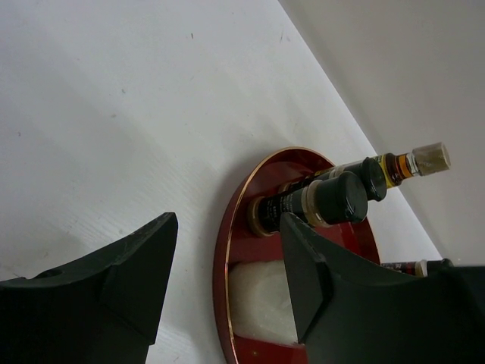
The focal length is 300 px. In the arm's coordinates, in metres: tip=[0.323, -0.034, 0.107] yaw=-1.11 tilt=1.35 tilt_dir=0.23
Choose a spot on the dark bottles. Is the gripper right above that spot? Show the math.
Dark bottles: at (319, 202)
Spot straight below the gripper: (137, 243)
Offset right in the image ≈ 0.102 m
Offset up in the image ≈ 0.033 m
Image right, in the arm's axes = (cos(yaw), sin(yaw)) = (cos(-1.11), sin(-1.11)) = (0.445, -0.896)
Image up, in the arm's axes = (-sin(yaw), cos(yaw)) = (0.896, 0.445)
Move = offset right × image right + offset up × image up = 0.102 × (0.445, -0.896) + 0.033 × (0.896, 0.445) = (0.075, -0.077) m
Goal = tip + move = (0.323, -0.034) + (0.075, -0.077) = (0.398, -0.111) m
Distance to move = √(0.075² + (-0.077)²) = 0.107 m
Lined up (within 0.02 m)? 0.107 ≥ 0.02, so no
